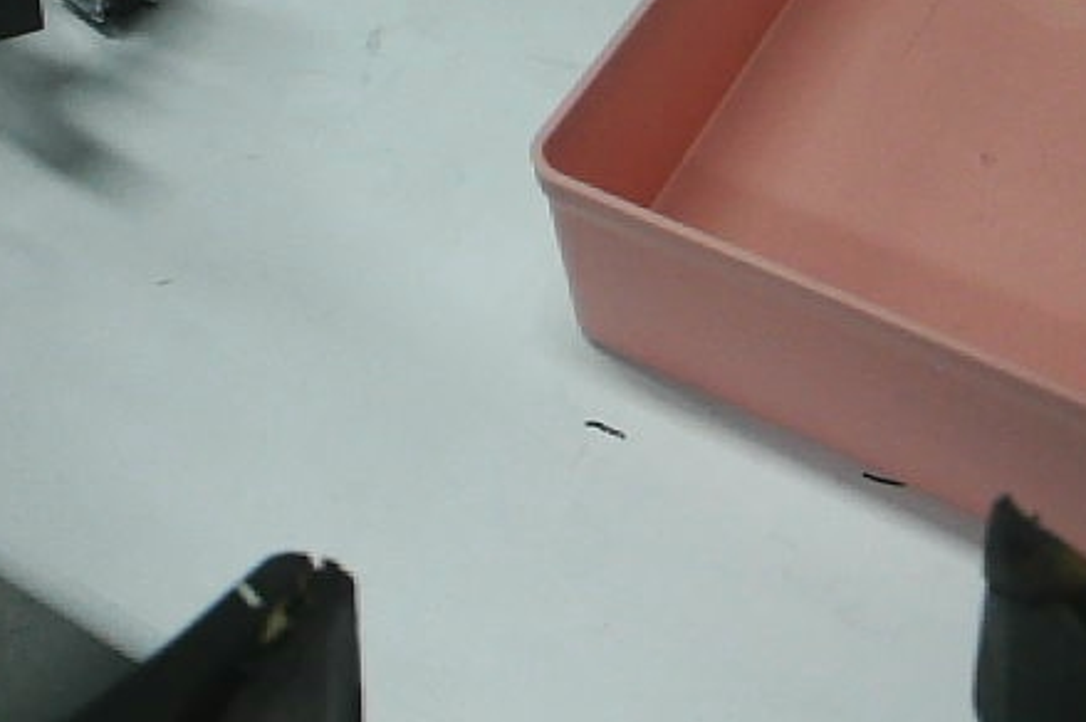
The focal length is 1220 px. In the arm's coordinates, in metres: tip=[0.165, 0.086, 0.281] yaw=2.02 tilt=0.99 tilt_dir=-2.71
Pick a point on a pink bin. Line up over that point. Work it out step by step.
Pink bin: at (980, 164)
Where the gripper would land: below the picture
Gap right in the picture ≈ 0.139 m
Gap up in the picture ≈ 0.293 m
Picture right, in the arm's axes = (cos(yaw), sin(yaw)) = (cos(2.02), sin(2.02)) = (-0.434, 0.901)
Picture up, in the arm's axes = (-sin(yaw), cos(yaw)) = (-0.901, -0.434)
Move = gap right · picture right + gap up · picture up = 0.139 · (-0.434, 0.901) + 0.293 · (-0.901, -0.434) = (-0.324, -0.002) m
Goal = tip + move = (0.165, 0.086) + (-0.324, -0.002) = (-0.159, 0.084) m
Distance to move = √((-0.324)² + (-0.002)²) = 0.324 m
Lined up to begin with (within 0.02 m)? 0.324 ≥ 0.02, so no
